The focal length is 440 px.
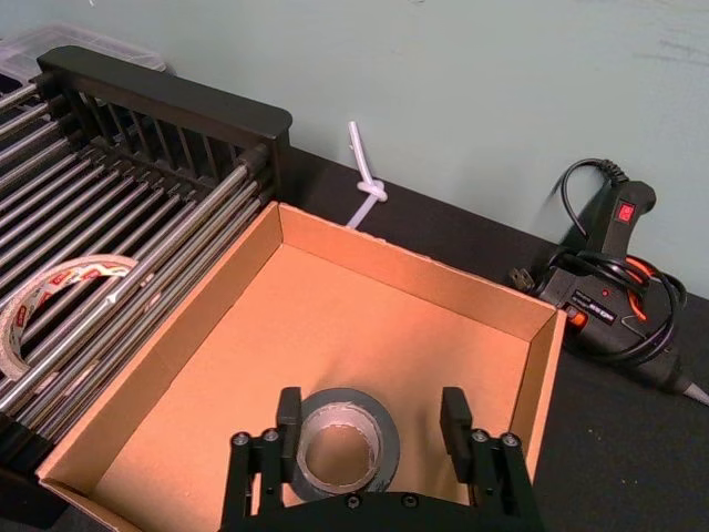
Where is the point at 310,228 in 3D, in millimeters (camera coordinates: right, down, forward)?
(-32, -30, 304)

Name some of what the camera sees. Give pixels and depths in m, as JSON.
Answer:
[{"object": "brown box", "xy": [332, 316], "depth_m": 0.291}, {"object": "silver tape", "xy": [383, 421], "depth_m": 0.222}]

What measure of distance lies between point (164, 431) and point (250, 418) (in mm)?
47

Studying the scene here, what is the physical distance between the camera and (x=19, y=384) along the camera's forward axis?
176 millimetres

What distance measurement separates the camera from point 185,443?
237mm

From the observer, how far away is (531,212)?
340 millimetres

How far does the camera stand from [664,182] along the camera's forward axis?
10.97 inches

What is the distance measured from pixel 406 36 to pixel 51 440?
12.11 inches

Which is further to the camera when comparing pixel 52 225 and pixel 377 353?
pixel 52 225

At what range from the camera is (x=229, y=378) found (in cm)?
26.1

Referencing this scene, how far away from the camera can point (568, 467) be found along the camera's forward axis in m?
0.235

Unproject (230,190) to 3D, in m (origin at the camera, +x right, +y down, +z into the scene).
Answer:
(-0.075, -0.049, 0.257)

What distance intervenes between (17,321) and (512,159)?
1.116 ft

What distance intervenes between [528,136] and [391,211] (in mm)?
116

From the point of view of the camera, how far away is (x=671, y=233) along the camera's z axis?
299mm

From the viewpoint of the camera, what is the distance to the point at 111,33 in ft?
1.448

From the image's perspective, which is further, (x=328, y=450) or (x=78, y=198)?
(x=78, y=198)
